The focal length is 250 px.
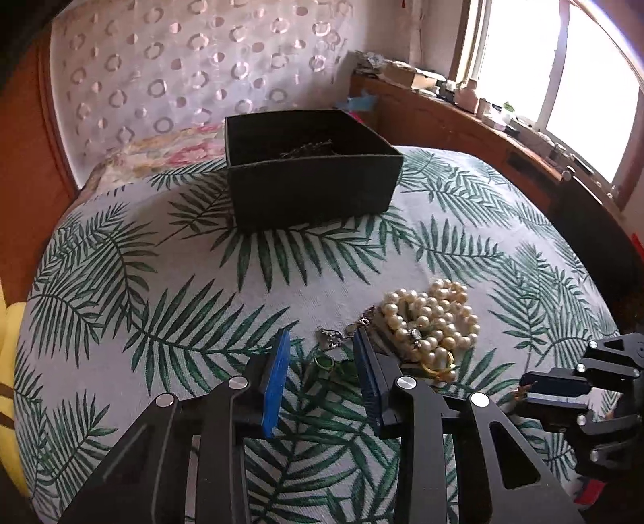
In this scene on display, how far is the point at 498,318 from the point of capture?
0.492 feet

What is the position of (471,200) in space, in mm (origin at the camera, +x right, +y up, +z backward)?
(180, 89, -250)

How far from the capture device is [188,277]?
149 millimetres

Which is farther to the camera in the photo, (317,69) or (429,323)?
(317,69)

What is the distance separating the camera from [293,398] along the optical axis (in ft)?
0.365

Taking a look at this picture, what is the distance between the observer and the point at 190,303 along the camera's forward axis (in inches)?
5.40

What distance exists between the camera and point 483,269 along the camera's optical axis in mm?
180

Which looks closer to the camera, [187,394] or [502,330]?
[187,394]

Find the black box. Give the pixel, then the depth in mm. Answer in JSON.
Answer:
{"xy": [310, 190], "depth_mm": 163}

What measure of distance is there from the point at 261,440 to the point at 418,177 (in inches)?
11.56

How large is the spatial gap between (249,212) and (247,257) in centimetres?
3.1

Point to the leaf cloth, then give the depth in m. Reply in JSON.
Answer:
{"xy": [141, 282], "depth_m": 0.141}

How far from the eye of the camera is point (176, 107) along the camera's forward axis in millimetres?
1299

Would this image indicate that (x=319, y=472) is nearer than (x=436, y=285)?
Yes

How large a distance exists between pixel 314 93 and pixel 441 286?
2.156m

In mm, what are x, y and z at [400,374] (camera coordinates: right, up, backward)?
(29, -37, -84)

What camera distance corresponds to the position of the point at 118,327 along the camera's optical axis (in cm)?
11.8

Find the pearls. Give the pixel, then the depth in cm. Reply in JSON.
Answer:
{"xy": [431, 323], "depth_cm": 13.3}

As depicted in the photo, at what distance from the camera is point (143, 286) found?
0.140m

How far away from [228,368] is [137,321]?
0.072m
